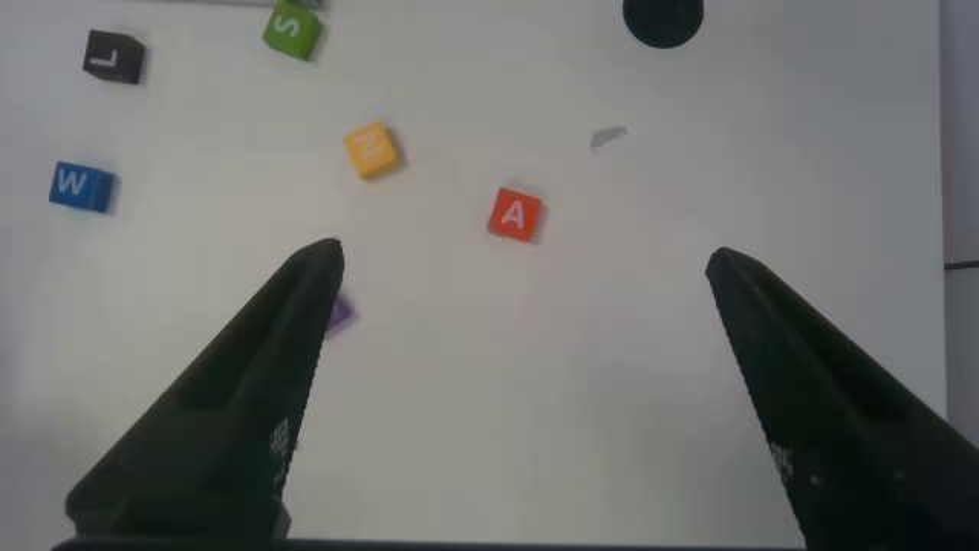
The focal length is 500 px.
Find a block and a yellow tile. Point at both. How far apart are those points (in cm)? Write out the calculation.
Block: at (113, 51), depth: about 34.0 cm
Yellow tile: at (369, 140), depth: about 33.7 cm
Difference across the image: about 19.0 cm
Depth difference = 34.0 - 33.7 = 0.3 cm
Total distance = sqrt(difference across the image^2 + depth difference^2) = sqrt(19.0^2 + 0.3^2) = 19.0 cm
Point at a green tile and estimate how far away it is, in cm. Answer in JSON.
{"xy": [291, 37], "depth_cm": 34.0}
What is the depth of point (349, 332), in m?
0.348
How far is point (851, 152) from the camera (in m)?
0.354
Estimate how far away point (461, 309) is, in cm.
34.8
